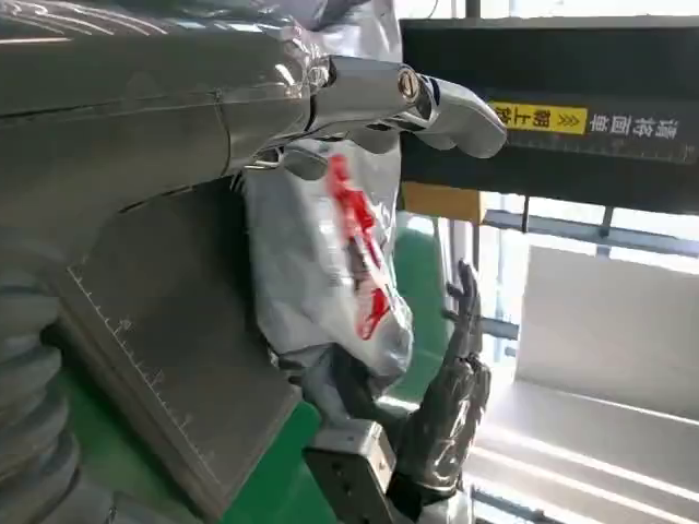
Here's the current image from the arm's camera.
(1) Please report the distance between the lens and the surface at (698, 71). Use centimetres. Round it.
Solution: 28
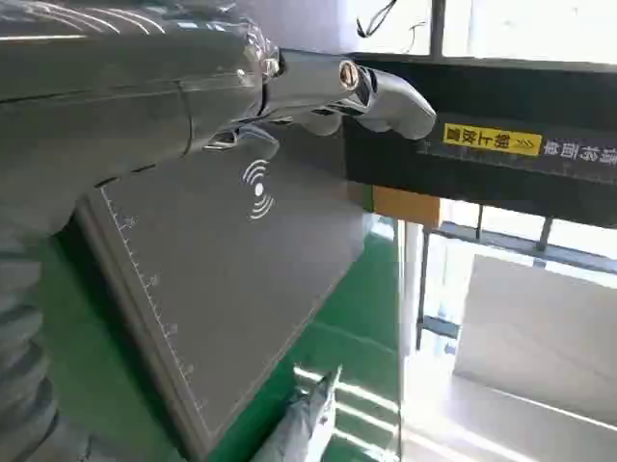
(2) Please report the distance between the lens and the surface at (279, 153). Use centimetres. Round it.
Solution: 38
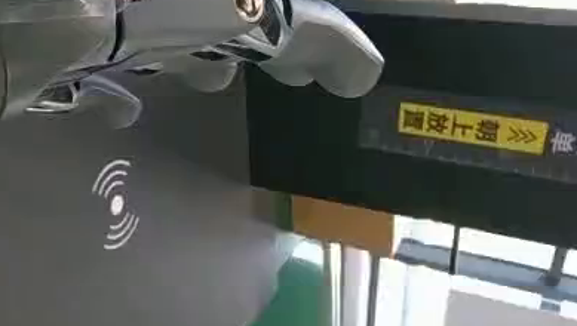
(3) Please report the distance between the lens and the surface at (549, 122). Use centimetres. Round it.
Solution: 39
